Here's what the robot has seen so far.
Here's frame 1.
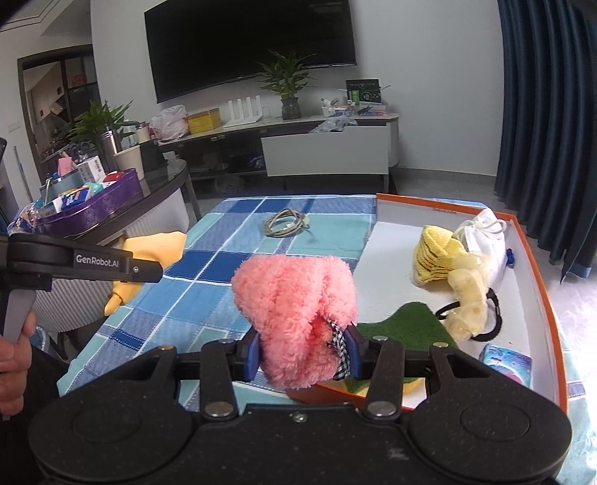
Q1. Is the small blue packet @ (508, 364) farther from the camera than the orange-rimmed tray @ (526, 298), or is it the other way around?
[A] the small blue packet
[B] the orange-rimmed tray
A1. B

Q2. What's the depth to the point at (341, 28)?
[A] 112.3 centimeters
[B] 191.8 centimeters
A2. A

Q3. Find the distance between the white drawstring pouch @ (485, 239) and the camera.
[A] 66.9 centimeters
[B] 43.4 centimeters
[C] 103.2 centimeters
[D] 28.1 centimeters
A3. D

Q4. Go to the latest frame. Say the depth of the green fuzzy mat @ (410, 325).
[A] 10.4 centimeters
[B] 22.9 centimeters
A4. B

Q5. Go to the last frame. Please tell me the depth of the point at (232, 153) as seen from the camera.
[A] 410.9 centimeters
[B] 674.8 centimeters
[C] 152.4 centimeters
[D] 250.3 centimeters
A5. C

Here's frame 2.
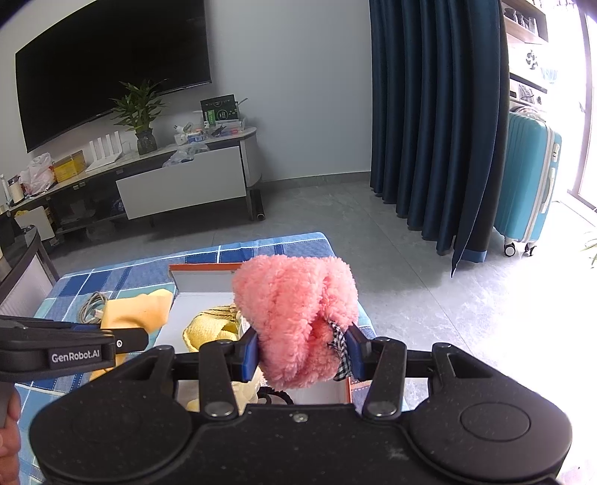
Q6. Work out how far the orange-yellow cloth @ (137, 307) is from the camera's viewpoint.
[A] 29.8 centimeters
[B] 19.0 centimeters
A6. B

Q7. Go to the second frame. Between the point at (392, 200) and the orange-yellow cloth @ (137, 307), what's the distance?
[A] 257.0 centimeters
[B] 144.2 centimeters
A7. B

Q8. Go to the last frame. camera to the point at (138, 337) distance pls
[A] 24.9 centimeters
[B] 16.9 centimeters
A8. B

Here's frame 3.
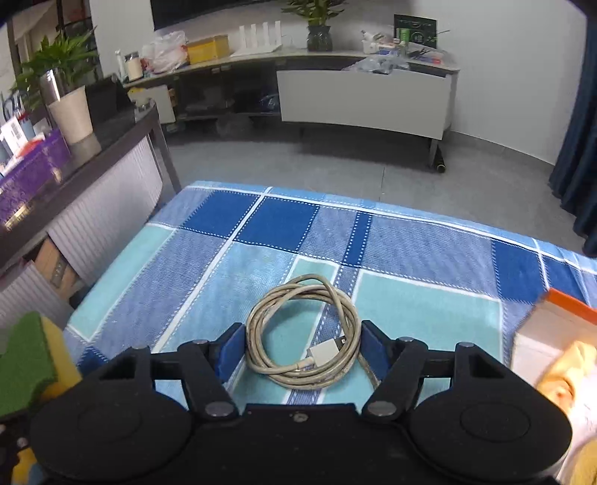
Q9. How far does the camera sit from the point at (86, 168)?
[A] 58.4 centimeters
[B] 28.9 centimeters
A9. B

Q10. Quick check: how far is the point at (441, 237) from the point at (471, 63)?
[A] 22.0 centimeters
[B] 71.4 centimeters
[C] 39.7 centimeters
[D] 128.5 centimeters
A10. D

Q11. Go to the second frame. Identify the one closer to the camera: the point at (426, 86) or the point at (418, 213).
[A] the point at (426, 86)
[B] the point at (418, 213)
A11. A

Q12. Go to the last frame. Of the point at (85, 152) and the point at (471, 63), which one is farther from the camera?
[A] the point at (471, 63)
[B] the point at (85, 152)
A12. A

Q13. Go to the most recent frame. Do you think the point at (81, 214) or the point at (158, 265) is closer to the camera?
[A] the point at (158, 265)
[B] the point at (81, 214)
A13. A

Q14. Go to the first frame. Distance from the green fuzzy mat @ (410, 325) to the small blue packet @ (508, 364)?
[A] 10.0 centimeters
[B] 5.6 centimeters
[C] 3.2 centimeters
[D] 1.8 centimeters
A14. A

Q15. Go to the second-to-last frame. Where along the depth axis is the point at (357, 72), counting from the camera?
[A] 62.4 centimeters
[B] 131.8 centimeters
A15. B

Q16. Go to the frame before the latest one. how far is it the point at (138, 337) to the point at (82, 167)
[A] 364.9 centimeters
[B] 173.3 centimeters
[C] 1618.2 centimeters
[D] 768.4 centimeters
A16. B

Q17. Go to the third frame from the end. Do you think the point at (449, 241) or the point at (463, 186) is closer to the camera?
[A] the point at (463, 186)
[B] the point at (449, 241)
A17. B

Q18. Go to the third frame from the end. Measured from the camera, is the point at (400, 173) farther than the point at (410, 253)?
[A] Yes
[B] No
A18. A

